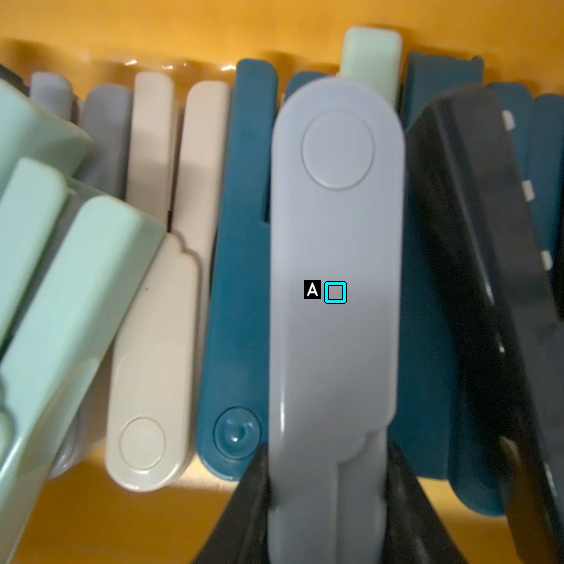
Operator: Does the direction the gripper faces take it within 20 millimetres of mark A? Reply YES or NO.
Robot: NO
